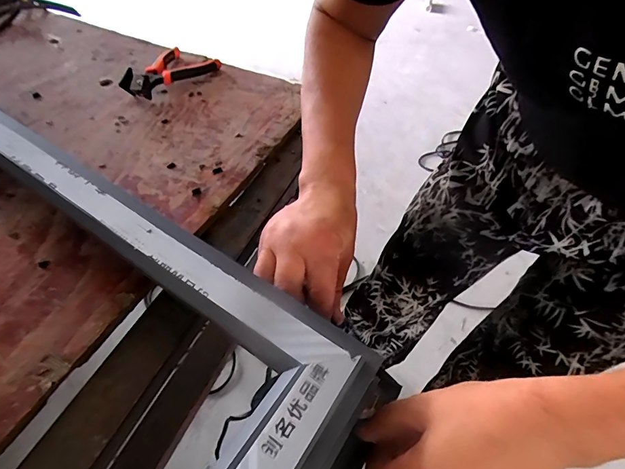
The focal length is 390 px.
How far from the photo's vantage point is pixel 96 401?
0.990 ft

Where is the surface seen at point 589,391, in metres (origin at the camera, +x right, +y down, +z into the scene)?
(0.151, 0.086, 0.221)

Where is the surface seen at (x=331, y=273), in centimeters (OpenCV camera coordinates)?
(1.4, 3.1, 31.0)

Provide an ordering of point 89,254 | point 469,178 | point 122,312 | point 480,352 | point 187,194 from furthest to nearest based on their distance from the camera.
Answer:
point 480,352 > point 469,178 > point 187,194 > point 89,254 > point 122,312

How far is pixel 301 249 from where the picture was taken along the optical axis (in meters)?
0.308

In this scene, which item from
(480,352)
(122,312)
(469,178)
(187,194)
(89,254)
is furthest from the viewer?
(480,352)

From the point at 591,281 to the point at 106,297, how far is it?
53.9 cm

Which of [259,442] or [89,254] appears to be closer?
[259,442]

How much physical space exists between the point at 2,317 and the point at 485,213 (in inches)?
21.18

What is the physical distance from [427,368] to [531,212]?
0.816m

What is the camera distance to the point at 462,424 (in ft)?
0.755

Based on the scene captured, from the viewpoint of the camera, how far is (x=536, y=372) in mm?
569

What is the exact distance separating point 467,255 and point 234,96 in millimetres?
421

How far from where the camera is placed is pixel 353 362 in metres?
0.248

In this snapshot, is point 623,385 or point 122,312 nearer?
point 623,385

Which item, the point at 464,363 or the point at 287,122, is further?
the point at 464,363

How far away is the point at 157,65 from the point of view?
0.623m

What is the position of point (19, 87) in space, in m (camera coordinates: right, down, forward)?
(-0.450, -0.225, 0.567)

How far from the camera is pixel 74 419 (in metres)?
0.292

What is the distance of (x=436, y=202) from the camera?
1.818 feet

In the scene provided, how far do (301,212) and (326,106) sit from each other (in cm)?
13.0

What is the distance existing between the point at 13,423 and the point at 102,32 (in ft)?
2.394

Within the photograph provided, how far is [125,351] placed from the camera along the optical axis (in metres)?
0.333
